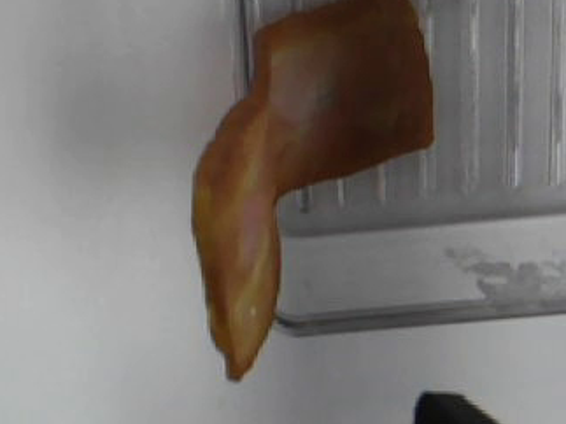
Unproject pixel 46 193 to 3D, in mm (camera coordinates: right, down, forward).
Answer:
(-63, -5, 226)

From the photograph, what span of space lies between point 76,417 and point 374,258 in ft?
0.313

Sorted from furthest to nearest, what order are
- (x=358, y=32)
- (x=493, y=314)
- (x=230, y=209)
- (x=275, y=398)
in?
(x=275, y=398) > (x=358, y=32) > (x=493, y=314) > (x=230, y=209)

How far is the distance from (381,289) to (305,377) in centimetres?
4.8

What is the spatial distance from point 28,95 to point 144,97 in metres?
0.030

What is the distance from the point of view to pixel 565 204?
0.242 meters

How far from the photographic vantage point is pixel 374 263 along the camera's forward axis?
227 mm

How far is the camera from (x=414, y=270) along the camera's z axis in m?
0.219

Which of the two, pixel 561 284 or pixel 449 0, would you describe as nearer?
pixel 561 284

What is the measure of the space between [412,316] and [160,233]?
2.87 inches

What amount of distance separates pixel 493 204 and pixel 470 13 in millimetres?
50

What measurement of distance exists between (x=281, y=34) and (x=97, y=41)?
0.047m

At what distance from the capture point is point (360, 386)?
24.8cm

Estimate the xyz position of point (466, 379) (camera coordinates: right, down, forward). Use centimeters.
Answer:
(5.1, 4.7, 25.1)

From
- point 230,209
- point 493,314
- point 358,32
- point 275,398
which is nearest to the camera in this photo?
point 230,209

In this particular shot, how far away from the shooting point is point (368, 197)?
235 millimetres

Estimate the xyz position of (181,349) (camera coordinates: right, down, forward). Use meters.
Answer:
(-0.028, 0.039, 0.240)

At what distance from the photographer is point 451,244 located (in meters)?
0.234

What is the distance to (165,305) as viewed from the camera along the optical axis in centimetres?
23.7

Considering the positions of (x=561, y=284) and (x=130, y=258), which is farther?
(x=130, y=258)

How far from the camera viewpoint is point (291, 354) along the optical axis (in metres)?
0.244

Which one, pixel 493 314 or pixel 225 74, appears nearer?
pixel 493 314

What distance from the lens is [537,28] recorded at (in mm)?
230
